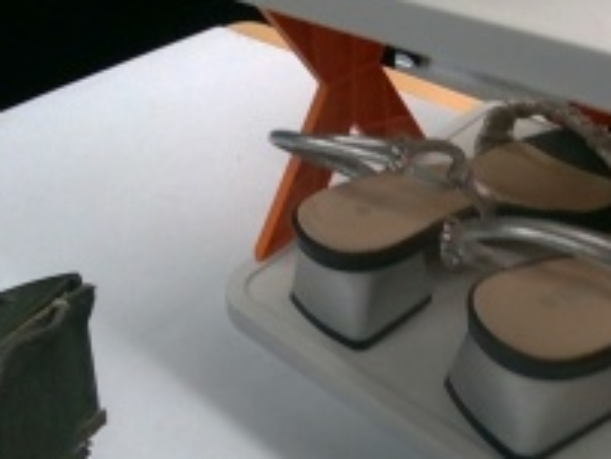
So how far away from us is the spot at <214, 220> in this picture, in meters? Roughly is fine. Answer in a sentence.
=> The distance from the camera to the spot at <214, 220> is 0.38 meters.
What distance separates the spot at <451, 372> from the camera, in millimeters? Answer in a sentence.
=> The depth of the spot at <451, 372> is 262 millimeters.
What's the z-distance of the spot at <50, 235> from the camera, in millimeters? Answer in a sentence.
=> From the lens, the spot at <50, 235> is about 382 millimeters away.
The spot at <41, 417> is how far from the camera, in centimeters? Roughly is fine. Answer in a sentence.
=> The depth of the spot at <41, 417> is 8 centimeters.
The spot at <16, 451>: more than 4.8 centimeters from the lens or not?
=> Yes.
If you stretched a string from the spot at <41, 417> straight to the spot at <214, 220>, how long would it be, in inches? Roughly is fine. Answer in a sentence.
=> Measured in 3D, the distance from the spot at <41, 417> to the spot at <214, 220> is 12 inches.
